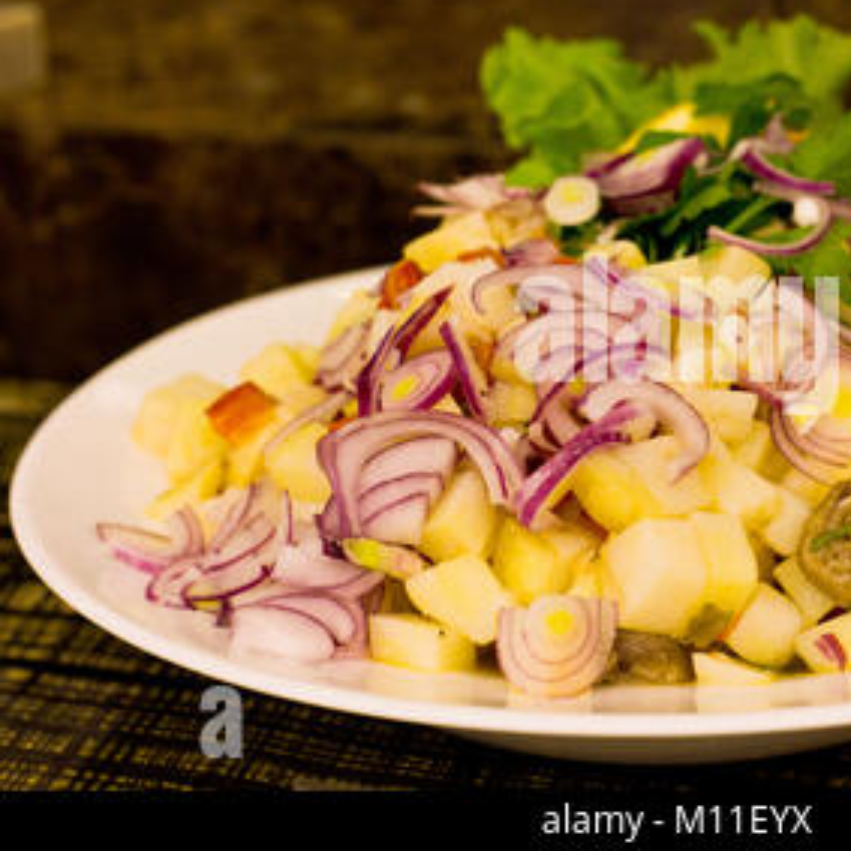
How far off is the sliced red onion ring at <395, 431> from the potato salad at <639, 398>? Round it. Approx. 7 cm.
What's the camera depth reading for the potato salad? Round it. Approx. 81 cm.
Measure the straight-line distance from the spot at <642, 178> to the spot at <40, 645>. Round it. Approx. 24 cm.
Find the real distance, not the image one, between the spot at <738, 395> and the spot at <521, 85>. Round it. Approx. 24 cm.
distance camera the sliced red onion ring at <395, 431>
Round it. Approx. 82 cm.
